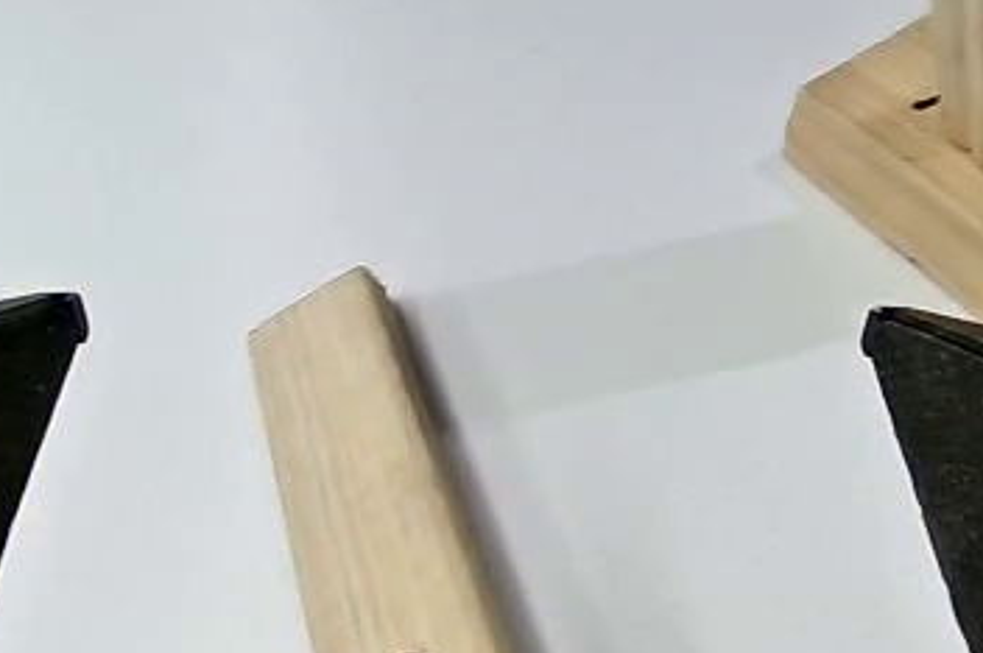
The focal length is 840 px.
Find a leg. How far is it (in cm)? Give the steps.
Location: (395, 640)
Opposite edges: (309, 625), (483, 563)
Apparent span = sqrt((483 - 309)^2 + (625 - 563)^2) = 185 px
Physical span: about 3.6 cm
Depth = focal length * physical span / apparent span = 840 * 3.6 / 185 = 16.3 cm
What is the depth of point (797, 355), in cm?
19.7
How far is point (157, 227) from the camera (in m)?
0.256
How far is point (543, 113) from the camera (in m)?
0.256
